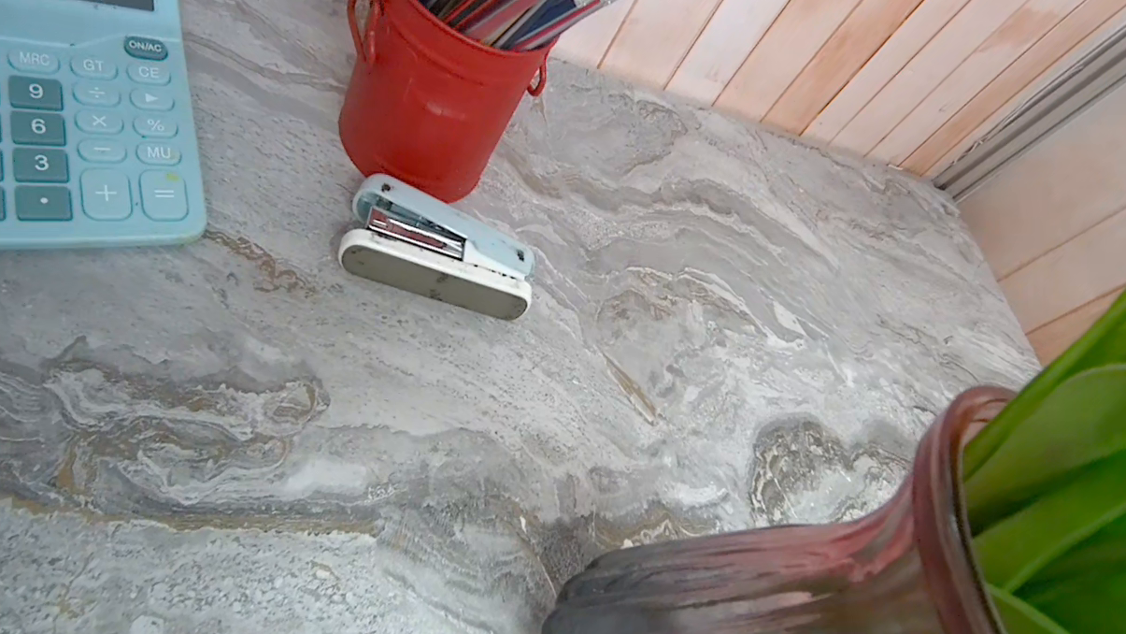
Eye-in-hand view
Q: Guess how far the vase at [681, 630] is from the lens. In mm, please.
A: I'd say 216 mm.
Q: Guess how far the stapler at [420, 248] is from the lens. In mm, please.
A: I'd say 325 mm.
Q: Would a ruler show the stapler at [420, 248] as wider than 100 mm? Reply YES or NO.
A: NO
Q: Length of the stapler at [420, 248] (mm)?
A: Maybe 92 mm.
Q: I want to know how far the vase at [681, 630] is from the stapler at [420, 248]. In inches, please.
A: 8.2 in or so.
